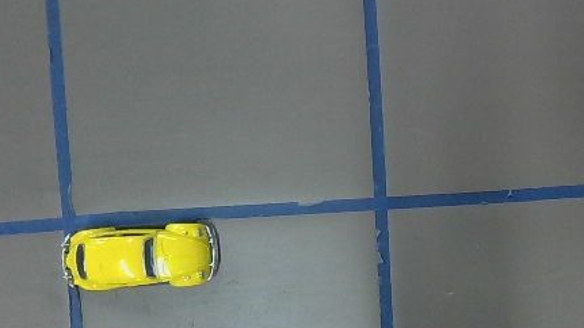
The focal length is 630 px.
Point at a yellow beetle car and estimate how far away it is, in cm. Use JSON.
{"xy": [179, 255], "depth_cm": 46.1}
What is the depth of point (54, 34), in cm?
48.1
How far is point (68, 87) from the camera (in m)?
0.484
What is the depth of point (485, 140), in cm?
49.4
